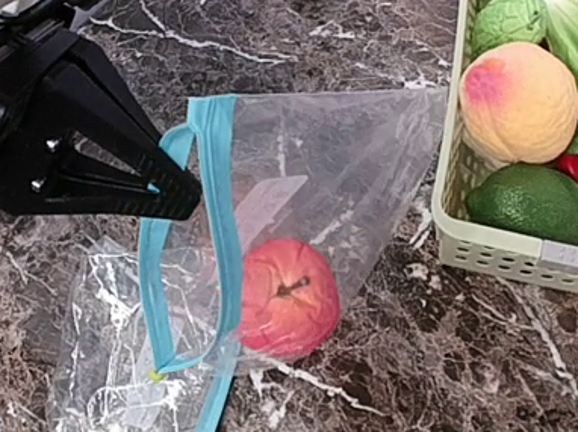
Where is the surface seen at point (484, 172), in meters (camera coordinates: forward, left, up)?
(0.364, -0.145, 0.030)

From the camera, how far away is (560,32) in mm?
308

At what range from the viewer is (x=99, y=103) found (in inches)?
6.90

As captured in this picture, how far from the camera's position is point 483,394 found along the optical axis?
0.303 m

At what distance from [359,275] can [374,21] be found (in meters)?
0.250

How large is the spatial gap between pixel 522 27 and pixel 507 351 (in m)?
0.202

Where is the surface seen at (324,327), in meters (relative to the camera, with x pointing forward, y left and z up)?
(0.273, -0.020, -0.059)

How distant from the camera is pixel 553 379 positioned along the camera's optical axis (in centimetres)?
29.6

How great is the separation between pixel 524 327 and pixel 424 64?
232mm

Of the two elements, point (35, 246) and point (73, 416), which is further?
point (35, 246)

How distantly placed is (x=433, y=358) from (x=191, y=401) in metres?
0.165

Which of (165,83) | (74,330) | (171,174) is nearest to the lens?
(171,174)

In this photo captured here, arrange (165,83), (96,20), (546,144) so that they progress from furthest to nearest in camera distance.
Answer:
(96,20) → (165,83) → (546,144)

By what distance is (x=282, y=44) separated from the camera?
0.472m

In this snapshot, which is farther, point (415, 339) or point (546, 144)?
point (415, 339)

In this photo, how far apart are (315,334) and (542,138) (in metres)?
0.170

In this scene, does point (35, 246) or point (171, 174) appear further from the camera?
point (35, 246)

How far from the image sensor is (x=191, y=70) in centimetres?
48.4

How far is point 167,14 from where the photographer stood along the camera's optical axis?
536 millimetres

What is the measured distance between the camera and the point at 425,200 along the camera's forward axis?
372 mm

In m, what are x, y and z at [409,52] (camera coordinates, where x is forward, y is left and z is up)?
(0.435, -0.109, 0.142)

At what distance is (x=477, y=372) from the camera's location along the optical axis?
12.22 inches

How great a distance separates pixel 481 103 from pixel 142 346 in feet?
0.929
